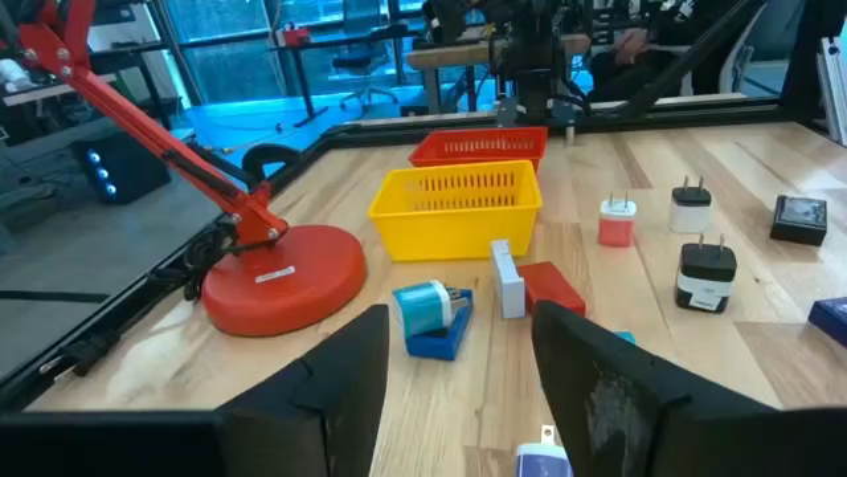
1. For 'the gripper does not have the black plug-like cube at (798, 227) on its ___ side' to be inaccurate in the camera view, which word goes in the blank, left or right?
right
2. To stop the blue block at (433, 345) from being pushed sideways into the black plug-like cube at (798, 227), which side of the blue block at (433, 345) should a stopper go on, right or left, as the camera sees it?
right
